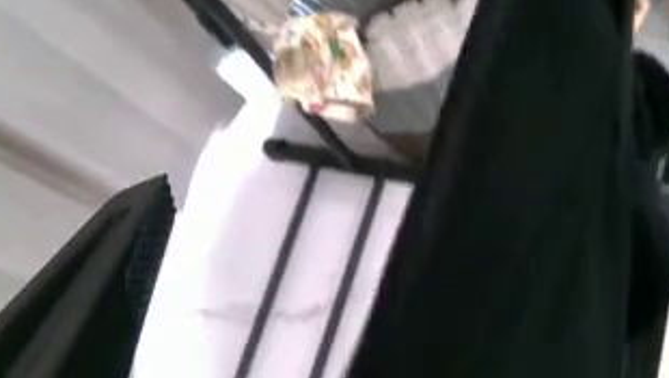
**Question:** what is distance of the point at <124, 35> to the camera
Tell me briefly.
**Answer:** Around 1.33 m.

**Question:** Does the point at <290, 243> sit beyond the 3 m mark from the camera?
**Answer:** No.

**Question:** depth of the point at <5, 147>
Tell me briefly.
**Answer:** About 1.20 m from the camera.

**Question:** Compared with the point at <188, 150>, is the point at <52, 214> closer to the camera?
**Answer:** Yes.

**Question:** Which is the far one, the point at <206, 100> or the point at <331, 299>? Answer in a sentence.
**Answer:** The more distant is the point at <206, 100>.

**Question:** distance from the point at <124, 35> to the point at <52, 214>? Tell me briefly.
**Answer:** About 0.35 m, straight-line.

